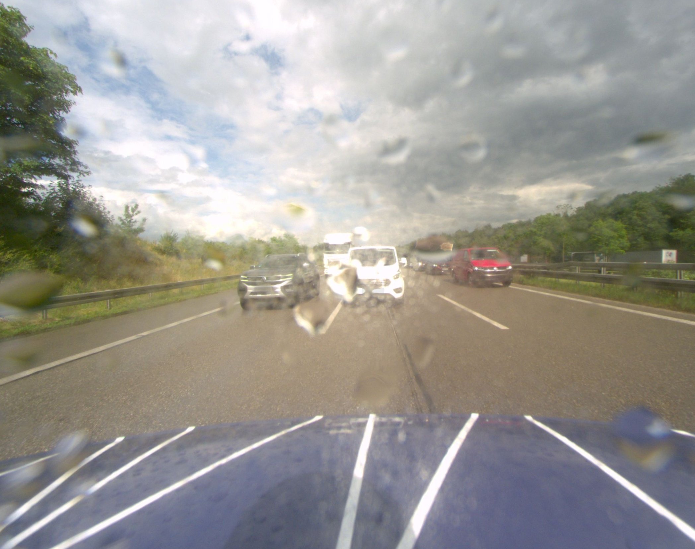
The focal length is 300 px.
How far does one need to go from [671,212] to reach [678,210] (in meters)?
3.64

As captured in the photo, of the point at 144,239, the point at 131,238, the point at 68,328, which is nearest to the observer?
the point at 68,328

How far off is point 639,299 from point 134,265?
24347 mm

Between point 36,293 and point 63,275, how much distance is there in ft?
6.77

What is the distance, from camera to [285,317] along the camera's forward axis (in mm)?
9208

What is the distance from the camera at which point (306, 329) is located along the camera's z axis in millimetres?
7429

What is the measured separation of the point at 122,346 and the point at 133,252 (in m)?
18.1

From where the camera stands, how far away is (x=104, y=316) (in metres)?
10.4

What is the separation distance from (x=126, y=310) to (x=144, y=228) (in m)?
20.7

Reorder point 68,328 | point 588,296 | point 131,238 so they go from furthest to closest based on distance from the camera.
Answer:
1. point 131,238
2. point 588,296
3. point 68,328

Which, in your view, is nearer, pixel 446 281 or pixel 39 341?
pixel 39 341

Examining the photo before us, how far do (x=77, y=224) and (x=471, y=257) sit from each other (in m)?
20.4

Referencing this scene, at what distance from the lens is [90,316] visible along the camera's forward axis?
10.1 m

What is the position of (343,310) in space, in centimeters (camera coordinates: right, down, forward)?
(-6, 115, 978)

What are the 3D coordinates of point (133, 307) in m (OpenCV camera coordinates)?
(-7.76, 1.18, 11.95)

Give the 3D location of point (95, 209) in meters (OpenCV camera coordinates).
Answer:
(-13.37, -3.51, 17.42)

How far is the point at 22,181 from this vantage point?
37.0 feet

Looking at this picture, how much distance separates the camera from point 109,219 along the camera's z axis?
58.1ft

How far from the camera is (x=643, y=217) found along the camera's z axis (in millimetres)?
62628

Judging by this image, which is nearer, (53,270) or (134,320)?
(134,320)

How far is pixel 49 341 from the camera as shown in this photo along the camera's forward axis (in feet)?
24.8

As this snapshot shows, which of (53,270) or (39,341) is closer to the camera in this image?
(39,341)

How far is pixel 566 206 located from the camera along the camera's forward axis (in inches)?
2280
